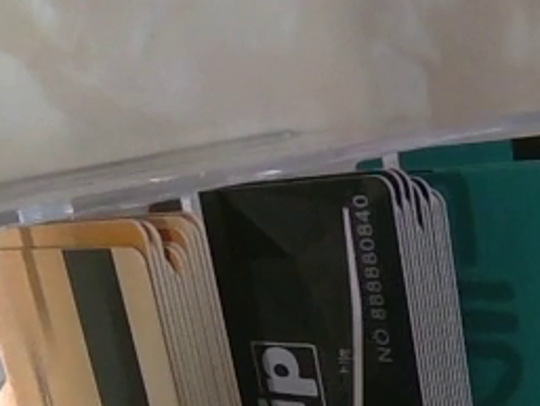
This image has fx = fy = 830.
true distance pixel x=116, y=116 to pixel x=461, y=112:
8.8 centimeters
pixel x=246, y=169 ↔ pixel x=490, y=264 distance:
6.0 centimeters
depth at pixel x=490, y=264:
14.4 centimeters
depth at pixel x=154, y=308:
12.0 centimeters
